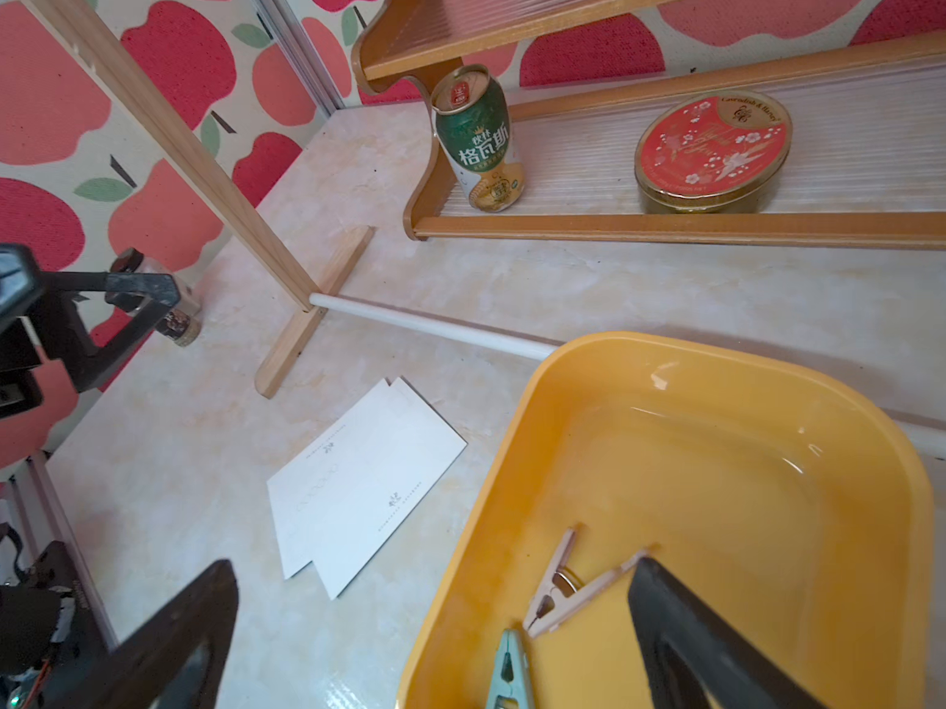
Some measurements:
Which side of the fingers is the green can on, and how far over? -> Right by 3.4 cm
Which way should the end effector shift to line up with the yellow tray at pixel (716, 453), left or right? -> Right
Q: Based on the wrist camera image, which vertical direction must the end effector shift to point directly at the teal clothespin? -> Down
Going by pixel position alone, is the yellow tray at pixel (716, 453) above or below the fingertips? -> Above
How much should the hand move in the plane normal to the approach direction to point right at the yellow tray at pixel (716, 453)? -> Right by 16.8 cm and down by 7.0 cm
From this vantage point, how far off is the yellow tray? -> ~24.1 cm
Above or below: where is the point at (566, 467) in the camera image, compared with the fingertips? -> Above
